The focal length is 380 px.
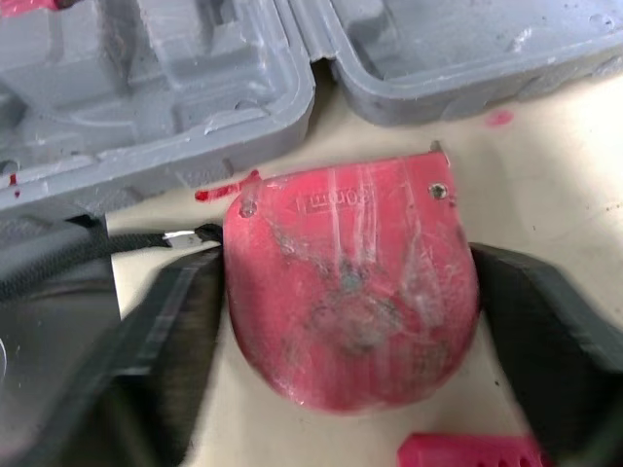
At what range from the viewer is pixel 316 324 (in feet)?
0.264

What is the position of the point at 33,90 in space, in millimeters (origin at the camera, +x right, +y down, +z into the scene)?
(-80, -42, 108)

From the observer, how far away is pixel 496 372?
92 millimetres

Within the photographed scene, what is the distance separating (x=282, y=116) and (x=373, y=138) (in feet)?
0.110

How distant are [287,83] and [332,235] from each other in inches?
1.65

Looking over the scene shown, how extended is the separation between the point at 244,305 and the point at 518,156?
0.091m

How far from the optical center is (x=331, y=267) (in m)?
0.083

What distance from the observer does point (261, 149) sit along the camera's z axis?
0.100m

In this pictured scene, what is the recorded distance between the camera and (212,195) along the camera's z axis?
0.110 metres

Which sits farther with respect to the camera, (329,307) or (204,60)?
(204,60)

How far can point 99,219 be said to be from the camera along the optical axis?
4.32 inches

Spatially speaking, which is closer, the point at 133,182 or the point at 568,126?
the point at 133,182

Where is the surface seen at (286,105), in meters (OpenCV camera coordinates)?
(-0.006, -0.032, 0.094)

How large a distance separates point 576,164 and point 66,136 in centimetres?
15.2

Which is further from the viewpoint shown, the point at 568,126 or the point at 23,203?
the point at 568,126

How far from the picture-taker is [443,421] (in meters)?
0.088

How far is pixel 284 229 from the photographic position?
87mm

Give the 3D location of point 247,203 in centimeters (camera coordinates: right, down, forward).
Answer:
(-1.5, -0.8, 9.1)

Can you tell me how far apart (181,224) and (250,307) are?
39 millimetres

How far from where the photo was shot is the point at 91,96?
0.367ft

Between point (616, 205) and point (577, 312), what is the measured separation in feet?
0.210
